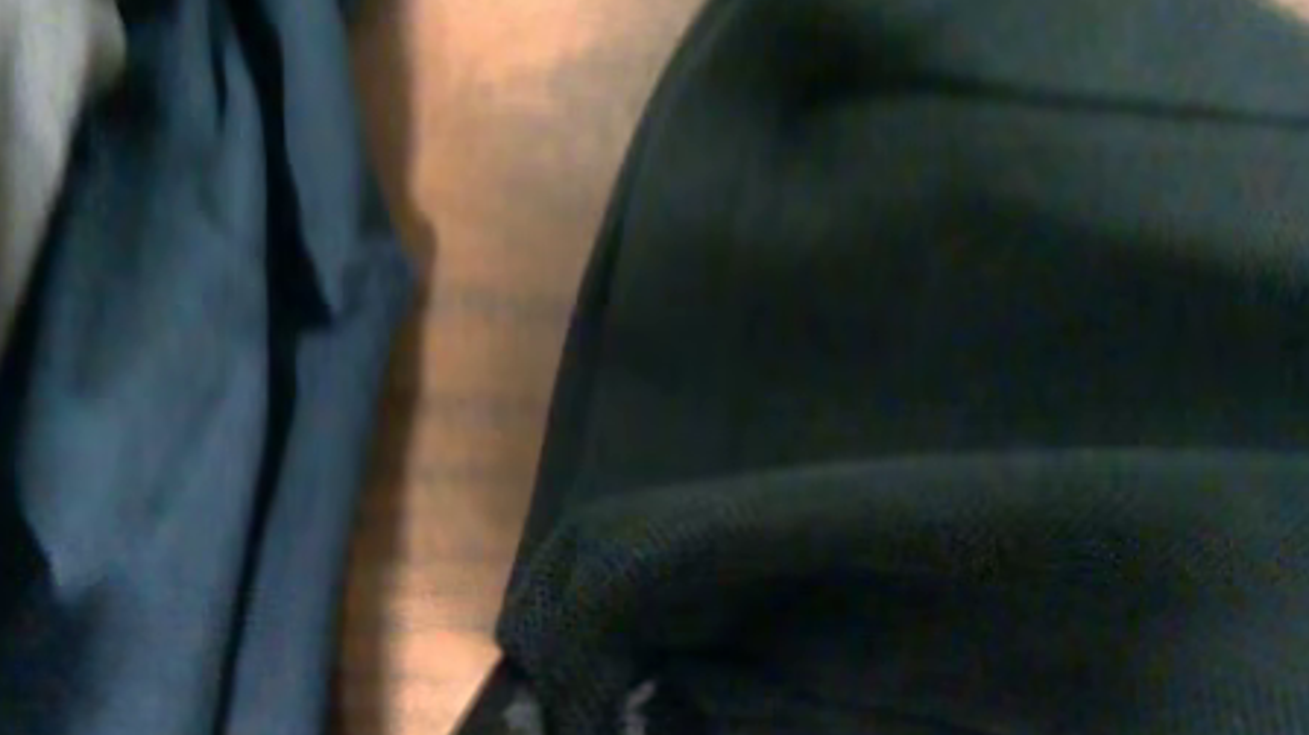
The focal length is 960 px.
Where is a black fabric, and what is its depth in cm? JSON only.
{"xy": [1023, 505], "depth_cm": 12.5}
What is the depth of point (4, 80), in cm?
10.0
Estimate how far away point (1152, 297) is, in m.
0.130
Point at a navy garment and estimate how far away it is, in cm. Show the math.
Position in the image: (150, 508)
Endpoints: (13, 342), (377, 400)
Span in pixels = √((377 − 13)² + (400 − 342)²) = 369 px
True span ≈ 4.9 cm
Depth = focal length × true span ÷ span in pixels = 960 × 4.9 ÷ 369 = 12.7 cm
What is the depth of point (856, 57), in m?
0.146
